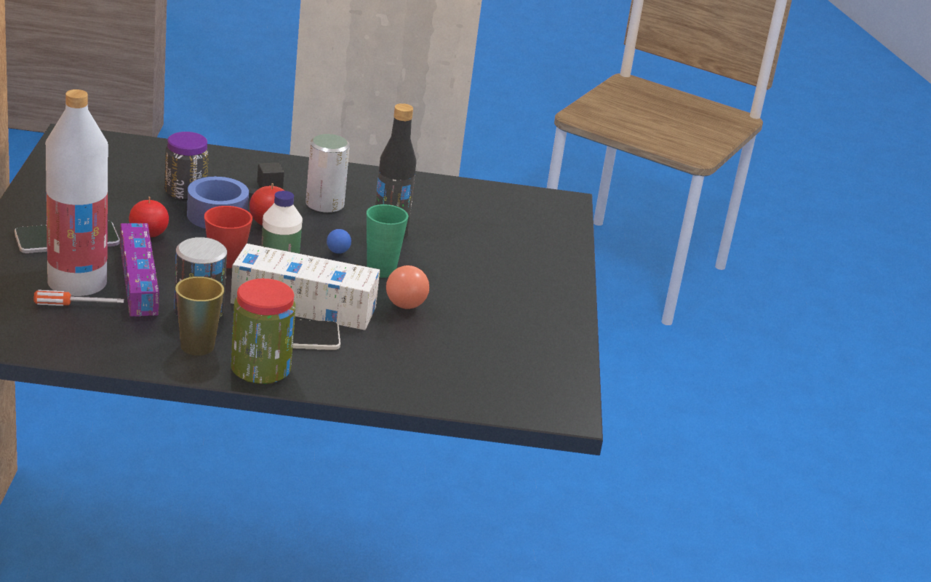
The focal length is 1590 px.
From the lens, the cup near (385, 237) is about 8.2 ft away.
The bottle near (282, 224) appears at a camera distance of 8.1 ft.
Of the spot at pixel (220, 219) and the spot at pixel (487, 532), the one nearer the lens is the spot at pixel (220, 219).
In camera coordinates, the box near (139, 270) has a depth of 7.9 ft.
